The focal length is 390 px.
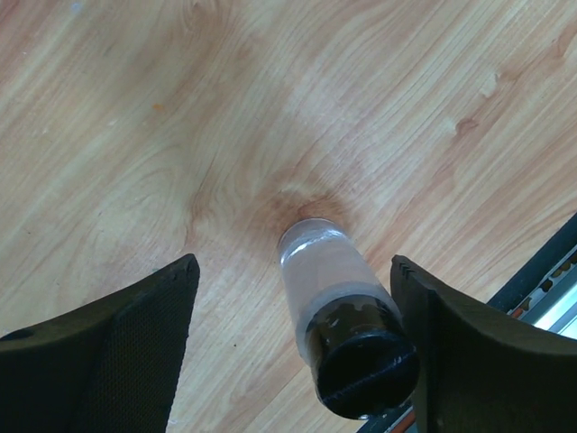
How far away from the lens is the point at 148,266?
182mm

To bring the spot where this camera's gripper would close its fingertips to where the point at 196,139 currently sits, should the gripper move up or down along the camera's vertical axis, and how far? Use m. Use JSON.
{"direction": "up", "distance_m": 0.052}

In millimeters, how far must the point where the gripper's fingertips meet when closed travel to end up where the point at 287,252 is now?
21

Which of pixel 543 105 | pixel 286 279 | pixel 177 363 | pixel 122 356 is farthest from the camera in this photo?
pixel 543 105

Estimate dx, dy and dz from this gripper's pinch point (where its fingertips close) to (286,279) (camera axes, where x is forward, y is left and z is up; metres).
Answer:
(0.007, 0.004, -0.006)

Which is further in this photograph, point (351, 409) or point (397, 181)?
point (397, 181)

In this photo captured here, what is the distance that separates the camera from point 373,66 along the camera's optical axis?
0.547 feet

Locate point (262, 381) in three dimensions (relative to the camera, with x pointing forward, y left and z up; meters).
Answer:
(0.209, 0.013, -0.088)

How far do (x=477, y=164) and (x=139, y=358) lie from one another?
168 millimetres

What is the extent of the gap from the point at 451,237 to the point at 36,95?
19.6 centimetres

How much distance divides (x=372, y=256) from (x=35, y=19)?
17.2cm

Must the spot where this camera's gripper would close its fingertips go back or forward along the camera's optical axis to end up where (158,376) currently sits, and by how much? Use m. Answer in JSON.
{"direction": "back", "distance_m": 0.038}

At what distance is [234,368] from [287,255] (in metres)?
0.078

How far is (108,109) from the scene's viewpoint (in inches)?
6.33

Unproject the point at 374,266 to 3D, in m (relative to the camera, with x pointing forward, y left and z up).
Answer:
(0.196, -0.044, -0.026)

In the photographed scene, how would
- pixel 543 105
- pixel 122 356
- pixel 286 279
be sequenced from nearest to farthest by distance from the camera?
pixel 122 356
pixel 286 279
pixel 543 105

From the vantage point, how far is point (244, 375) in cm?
20.7

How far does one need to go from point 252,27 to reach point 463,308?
0.132 m

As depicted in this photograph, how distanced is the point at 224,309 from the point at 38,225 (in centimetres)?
8.9

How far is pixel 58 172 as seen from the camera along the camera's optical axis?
0.166 meters

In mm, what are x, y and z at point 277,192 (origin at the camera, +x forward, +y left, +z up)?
(179, 5, 11)

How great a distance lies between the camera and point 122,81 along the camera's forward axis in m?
0.158

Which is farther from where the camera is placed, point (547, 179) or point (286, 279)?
point (547, 179)

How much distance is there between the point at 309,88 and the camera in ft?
0.547

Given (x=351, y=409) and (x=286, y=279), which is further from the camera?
(x=286, y=279)

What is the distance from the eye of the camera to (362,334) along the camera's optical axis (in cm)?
9.7

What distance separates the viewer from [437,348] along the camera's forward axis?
0.303ft
